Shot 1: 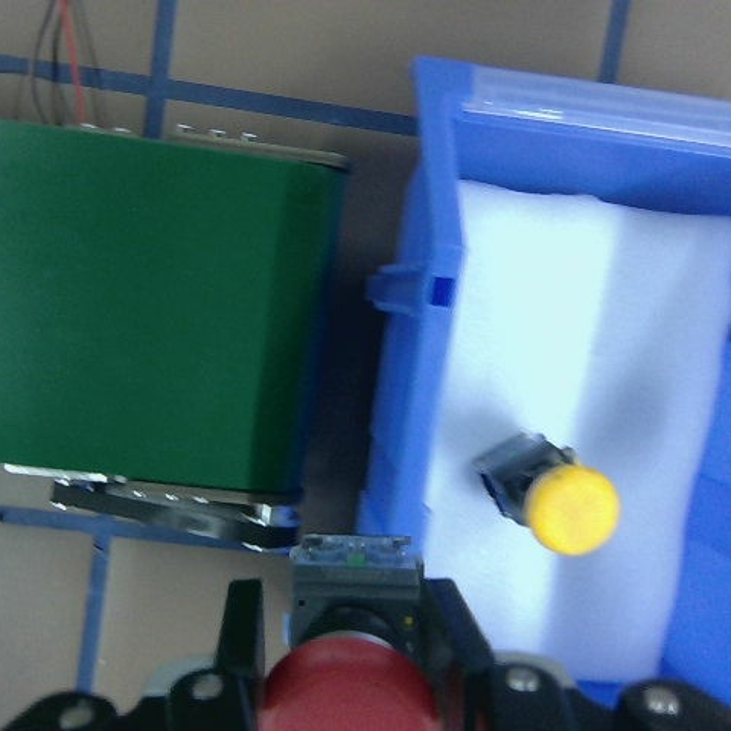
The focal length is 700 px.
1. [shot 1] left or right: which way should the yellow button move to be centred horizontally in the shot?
left
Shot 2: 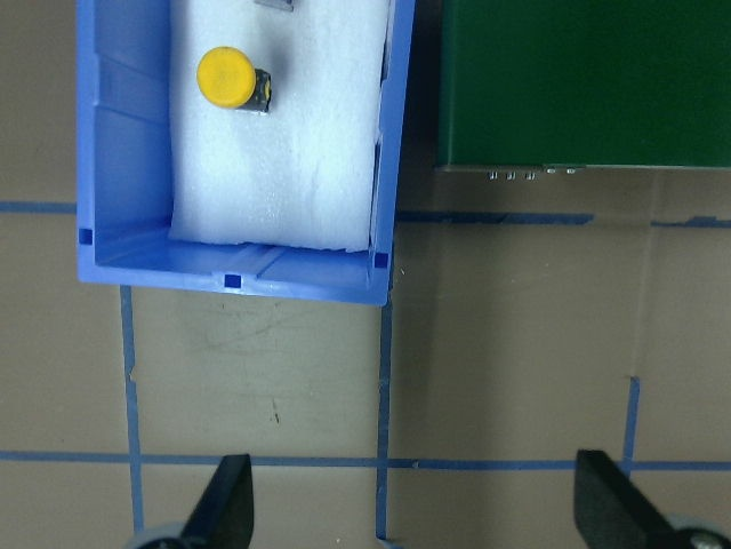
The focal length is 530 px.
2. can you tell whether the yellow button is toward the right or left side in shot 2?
left
